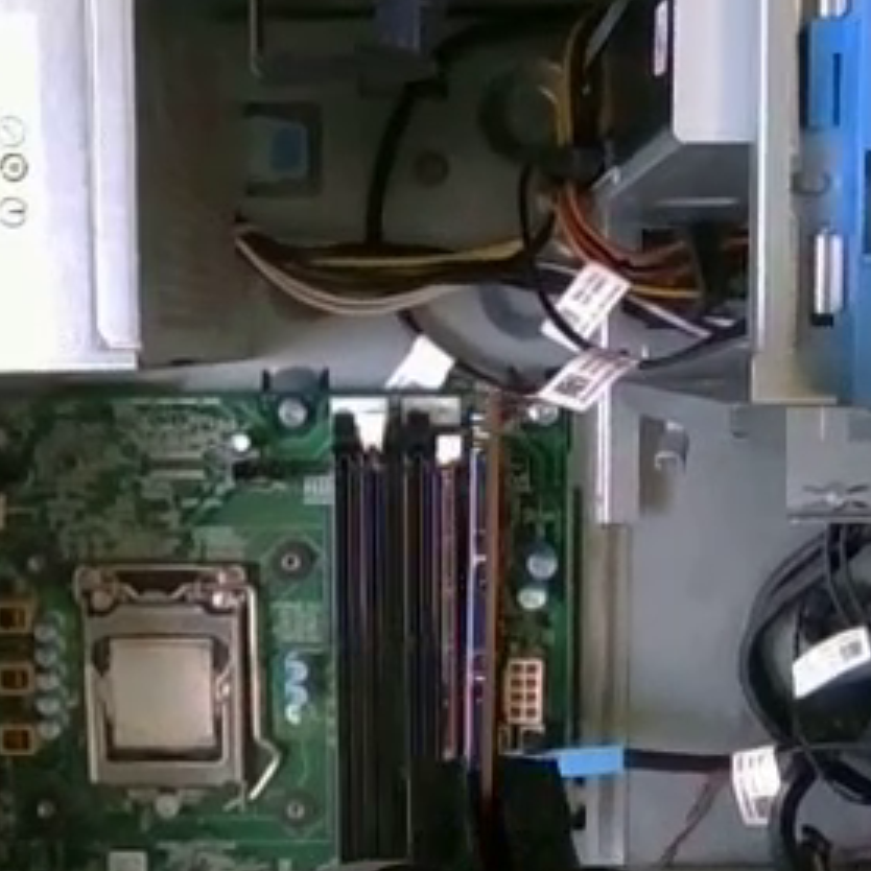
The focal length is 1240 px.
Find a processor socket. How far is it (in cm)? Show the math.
Position in the image: (173, 675)
Edges: (163, 563), (171, 789)
Size in the image = √((171 - 163)² + (789 - 563)²) = 226 px
Actual size ≈ 6.7 cm
Depth = focal length × actual size / size in the image = 1240 × 6.7 / 226 = 36.8 cm
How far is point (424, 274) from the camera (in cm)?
35.5
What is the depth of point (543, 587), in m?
0.360
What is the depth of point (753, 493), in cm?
37.7
